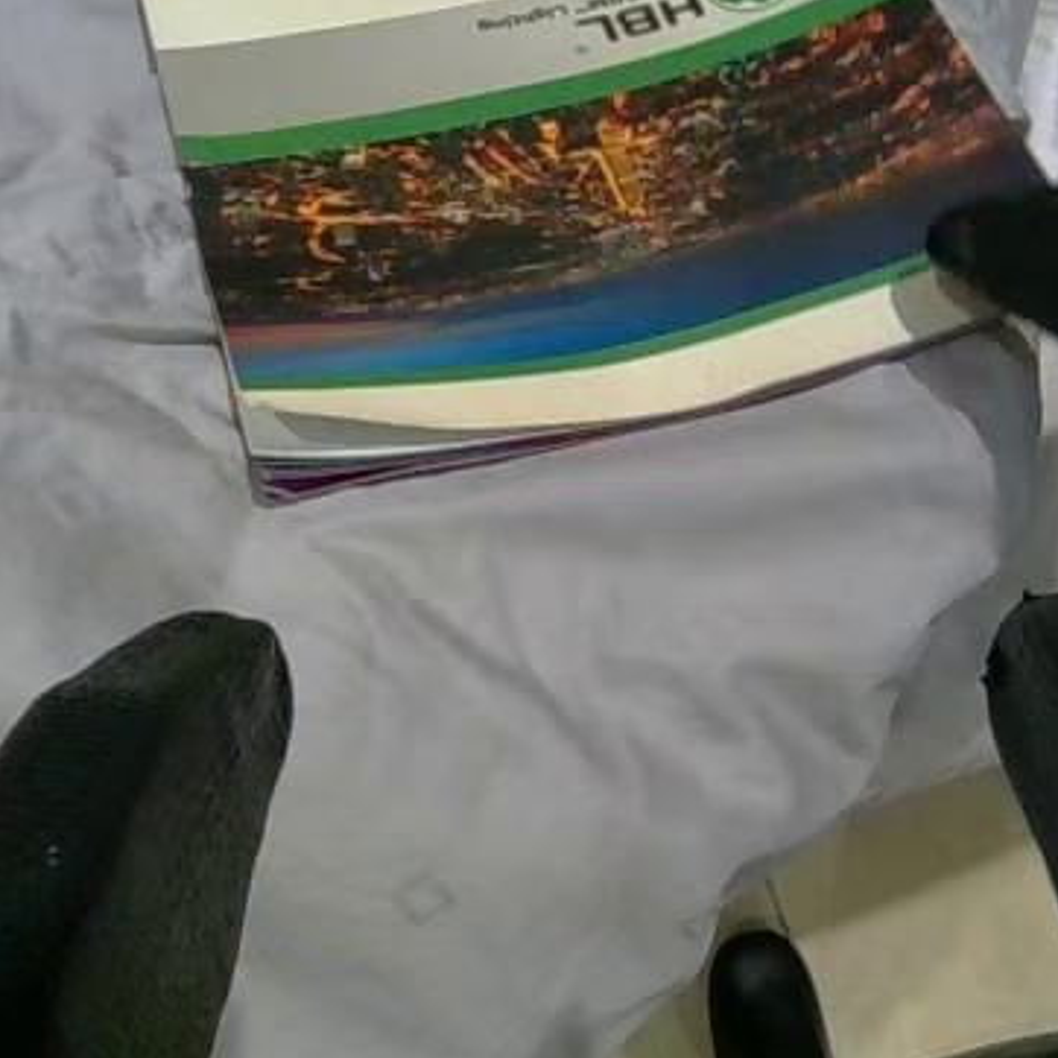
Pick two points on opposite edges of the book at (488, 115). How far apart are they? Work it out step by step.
Real span ≈ 19.9 cm
Endpoints: (189, 181), (940, 17)
Span in pixels = √((940 - 189)² + (181 - 17)²) = 769 px
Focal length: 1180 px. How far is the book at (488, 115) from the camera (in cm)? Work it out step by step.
Distance from the camera = focal length · real span / span in pixels = 1180 · 19.9 / 769 = 30.5 cm
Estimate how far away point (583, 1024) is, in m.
0.259
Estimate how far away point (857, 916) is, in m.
0.762
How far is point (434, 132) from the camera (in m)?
0.290
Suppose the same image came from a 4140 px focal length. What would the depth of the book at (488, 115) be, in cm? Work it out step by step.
Distance from the camera = focal length · real span / span in pixels = 4140 · 19.9 / 769 = 107.1 cm
